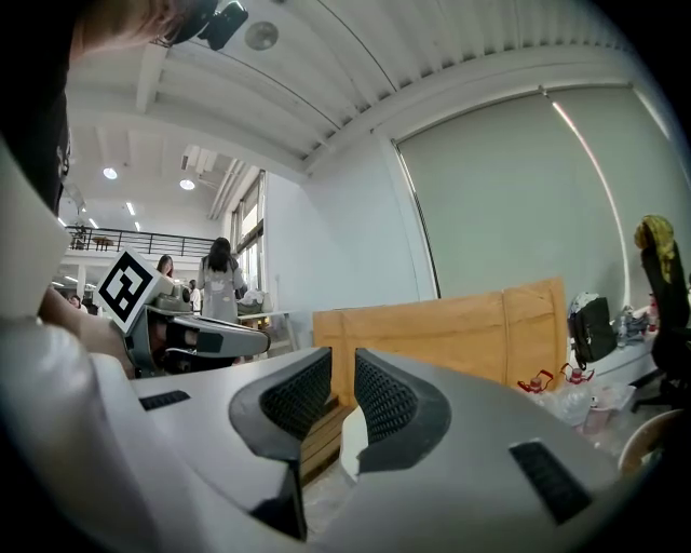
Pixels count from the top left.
<question>Estimate, in the real 3D scene, the distance from pixel (366, 237) to pixel (251, 310). Answer in metres. A rough figure will do. Answer in JSON.</question>
<answer>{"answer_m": 1.5}</answer>
<question>From this vantage point, how far off is pixel (246, 297)? Answer in metres. A rough figure will do. Answer in JSON.</question>
<answer>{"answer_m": 1.8}</answer>
<question>Which is farther out, pixel (366, 237) or pixel (270, 162)? Answer in JSON.</question>
<answer>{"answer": "pixel (270, 162)"}</answer>
<question>0.71 m: is pixel (260, 129) farther than that from the camera? Answer in JSON.</question>
<answer>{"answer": true}</answer>
<question>what is distance of pixel (418, 306) to the camera
Answer in metres. A rough figure will do. Answer in JSON.</question>
<answer>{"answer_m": 1.0}</answer>
<question>distance from camera to pixel (251, 310)? Answer in metres. A rough figure will do. Answer in JSON.</question>
<answer>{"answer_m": 1.7}</answer>
<question>How far is pixel (355, 227) away from pixel (260, 129)? Answer in metres. A rough figure will do. Answer in JSON.</question>
<answer>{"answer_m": 1.6}</answer>
